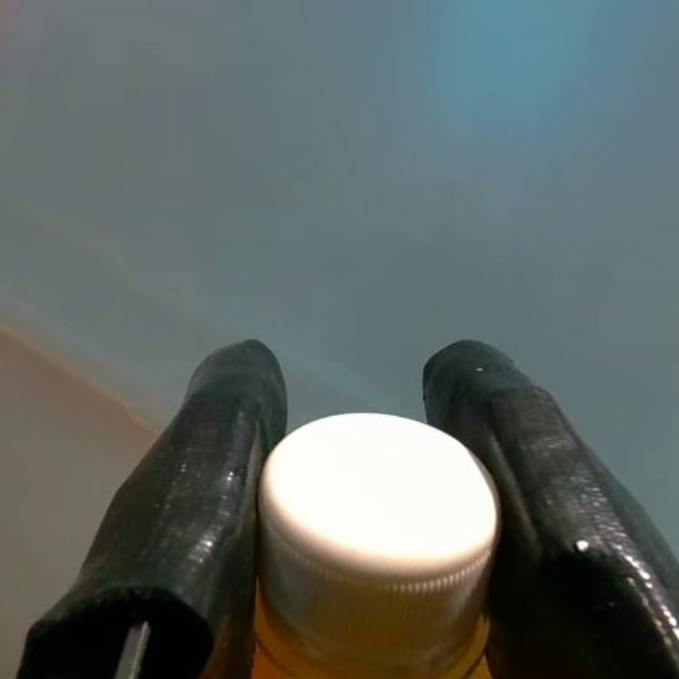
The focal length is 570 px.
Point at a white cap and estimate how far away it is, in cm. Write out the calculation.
Pixel: (376, 517)
Edge pixels: (261, 544), (494, 549)
Span in pixels = √((494 - 261)² + (549 - 544)²) = 233 px
Physical span ≈ 2.6 cm
Distance = focal length × physical span / span in pixels = 570 × 2.6 / 233 = 6.4 cm
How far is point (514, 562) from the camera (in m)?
0.061
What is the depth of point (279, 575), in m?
0.063
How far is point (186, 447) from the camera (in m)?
0.066
